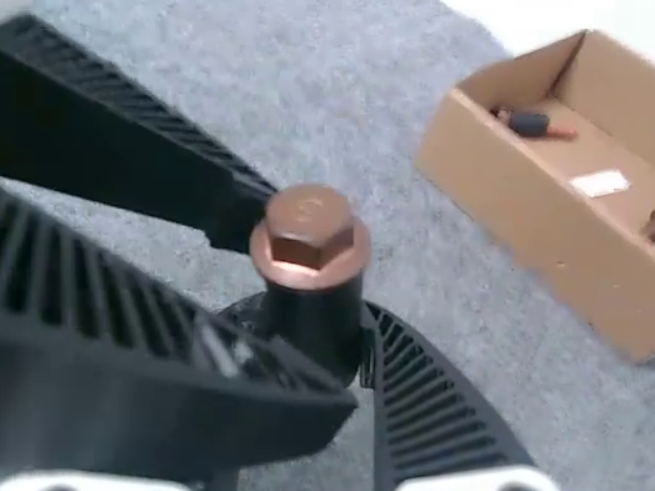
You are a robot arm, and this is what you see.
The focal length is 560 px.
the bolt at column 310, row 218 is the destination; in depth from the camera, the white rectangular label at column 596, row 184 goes closer
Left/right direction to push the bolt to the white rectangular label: right.
